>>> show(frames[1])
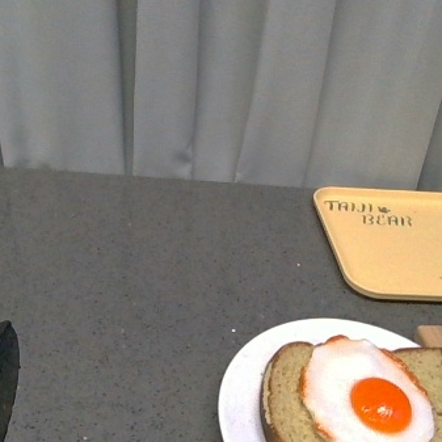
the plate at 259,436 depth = 367mm.
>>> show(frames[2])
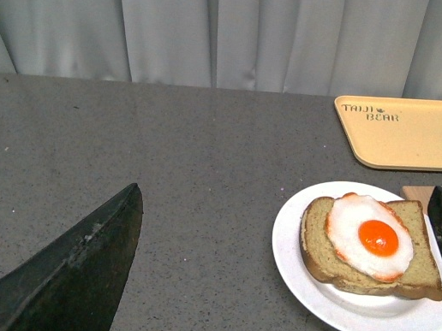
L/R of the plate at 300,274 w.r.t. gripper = Right.
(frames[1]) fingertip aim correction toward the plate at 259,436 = 42mm to the right; 233mm down.
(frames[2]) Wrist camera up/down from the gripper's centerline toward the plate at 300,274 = Down.
